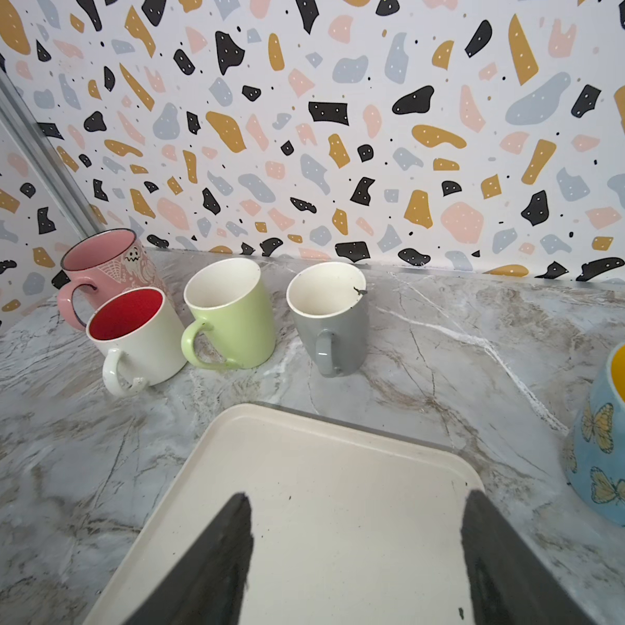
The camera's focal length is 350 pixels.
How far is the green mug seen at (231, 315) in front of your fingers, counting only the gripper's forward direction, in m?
0.254 m
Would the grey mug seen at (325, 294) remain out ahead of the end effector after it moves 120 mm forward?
Yes
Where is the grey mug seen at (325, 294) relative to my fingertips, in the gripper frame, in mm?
Left 39 mm; down 69 mm; forward 290 mm
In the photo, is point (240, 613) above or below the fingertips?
Below
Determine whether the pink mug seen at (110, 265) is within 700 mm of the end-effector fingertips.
Yes
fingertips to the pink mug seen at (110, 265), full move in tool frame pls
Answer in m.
Left 0.293 m; down 0.051 m; forward 0.323 m
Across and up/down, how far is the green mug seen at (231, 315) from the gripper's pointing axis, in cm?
Left 13.2 cm; down 7.6 cm
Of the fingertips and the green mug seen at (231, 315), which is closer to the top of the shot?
The green mug seen at (231, 315)
